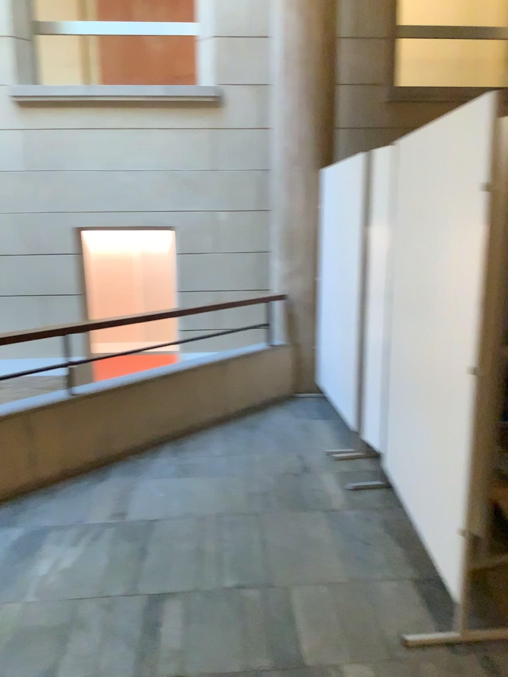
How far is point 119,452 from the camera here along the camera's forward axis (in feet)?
12.5

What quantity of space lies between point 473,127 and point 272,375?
3263mm

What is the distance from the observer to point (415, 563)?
254 cm

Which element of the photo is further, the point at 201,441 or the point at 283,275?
the point at 283,275

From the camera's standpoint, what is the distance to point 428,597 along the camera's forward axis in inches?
90.7

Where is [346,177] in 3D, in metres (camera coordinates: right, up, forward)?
(0.60, 0.99, 3.62)

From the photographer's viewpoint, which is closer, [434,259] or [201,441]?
[434,259]

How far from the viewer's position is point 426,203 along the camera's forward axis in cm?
224

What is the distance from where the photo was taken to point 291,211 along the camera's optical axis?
15.4ft

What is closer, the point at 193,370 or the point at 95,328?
the point at 95,328

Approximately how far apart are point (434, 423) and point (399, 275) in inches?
30.7

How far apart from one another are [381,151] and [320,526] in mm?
1959

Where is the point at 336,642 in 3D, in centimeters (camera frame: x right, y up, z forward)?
(31, -116, 210)

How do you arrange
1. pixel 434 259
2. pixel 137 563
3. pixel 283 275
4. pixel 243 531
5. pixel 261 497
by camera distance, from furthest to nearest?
1. pixel 283 275
2. pixel 261 497
3. pixel 243 531
4. pixel 137 563
5. pixel 434 259

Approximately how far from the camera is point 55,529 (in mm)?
2861

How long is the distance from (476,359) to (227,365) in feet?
8.05

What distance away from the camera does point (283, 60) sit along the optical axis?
4.46 metres

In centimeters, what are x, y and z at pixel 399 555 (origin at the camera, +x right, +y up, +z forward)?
(68, -104, 261)

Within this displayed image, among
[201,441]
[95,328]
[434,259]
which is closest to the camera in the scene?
[434,259]

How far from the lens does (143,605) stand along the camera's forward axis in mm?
2303

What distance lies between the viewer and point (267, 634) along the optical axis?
84.2 inches

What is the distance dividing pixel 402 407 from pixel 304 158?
2709 mm

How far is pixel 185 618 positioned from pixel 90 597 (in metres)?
0.44
